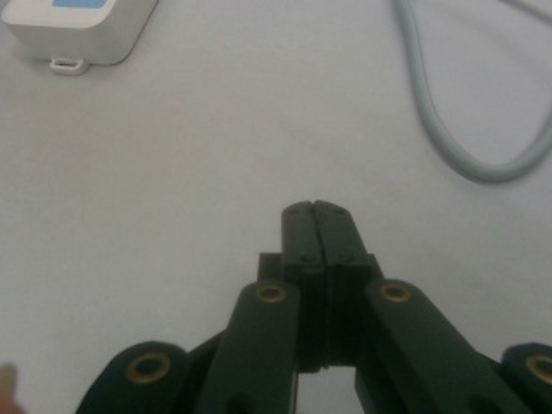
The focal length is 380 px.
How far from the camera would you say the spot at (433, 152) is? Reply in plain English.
Around 0.181 m.

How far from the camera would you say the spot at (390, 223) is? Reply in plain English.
Around 0.168 m.

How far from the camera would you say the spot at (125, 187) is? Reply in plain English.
Around 0.191 m.

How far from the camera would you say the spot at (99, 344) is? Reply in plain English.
Around 0.159 m.

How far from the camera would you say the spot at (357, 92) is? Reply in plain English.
Around 0.201 m.

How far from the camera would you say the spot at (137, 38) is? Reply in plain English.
Around 0.238 m.

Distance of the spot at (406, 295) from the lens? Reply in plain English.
0.071 m.

